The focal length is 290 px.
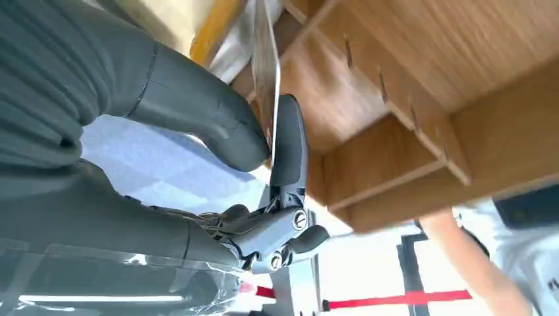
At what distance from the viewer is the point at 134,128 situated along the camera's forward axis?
1.55 metres

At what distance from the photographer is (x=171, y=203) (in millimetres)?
2611

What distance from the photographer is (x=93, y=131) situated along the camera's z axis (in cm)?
158.8

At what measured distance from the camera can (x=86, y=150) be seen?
1782 millimetres
